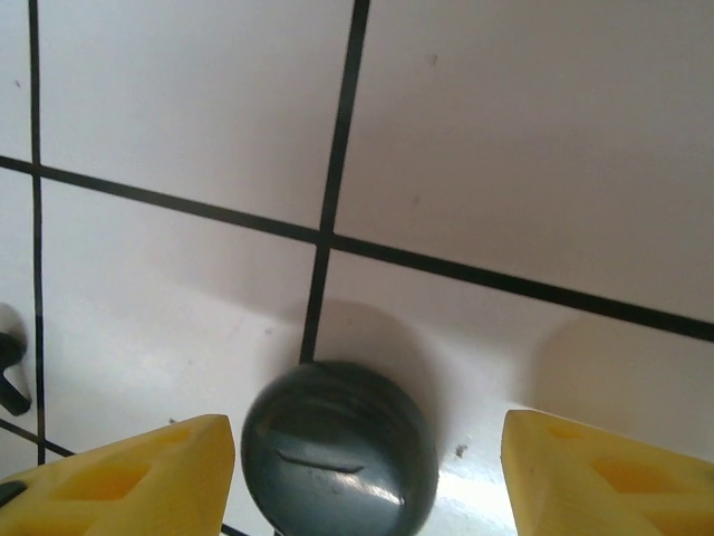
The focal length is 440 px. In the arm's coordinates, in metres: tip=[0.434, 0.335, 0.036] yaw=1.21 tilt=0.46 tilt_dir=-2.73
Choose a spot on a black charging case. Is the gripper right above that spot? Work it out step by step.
Black charging case: at (340, 447)
Spot straight below the gripper: (369, 430)
Offset right in the picture ≈ -0.006 m
Offset up in the picture ≈ -0.004 m
Picture right, in the arm's axes = (cos(yaw), sin(yaw)) = (cos(1.21), sin(1.21)) = (0.353, 0.936)
Picture up, in the arm's axes = (-sin(yaw), cos(yaw)) = (-0.936, 0.353)
Move = offset right * picture right + offset up * picture up = -0.006 * (0.353, 0.936) + (-0.004) * (-0.936, 0.353) = (0.002, -0.007) m
Goal = tip + move = (0.434, 0.335) + (0.002, -0.007) = (0.436, 0.328) m
Length of the move = sqrt(0.002^2 + (-0.007)^2) = 0.007 m
Lined up (within 0.02 m)? 0.007 < 0.02, so yes
